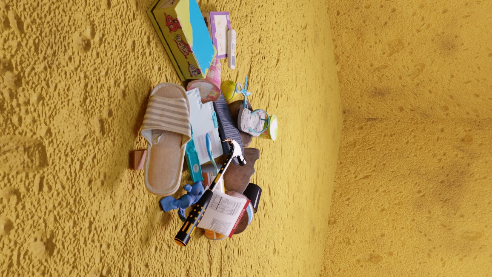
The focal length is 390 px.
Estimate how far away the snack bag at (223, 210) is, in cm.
111.4
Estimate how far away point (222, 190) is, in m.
1.129
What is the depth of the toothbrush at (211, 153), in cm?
105.6
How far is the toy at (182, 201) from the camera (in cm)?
104.9
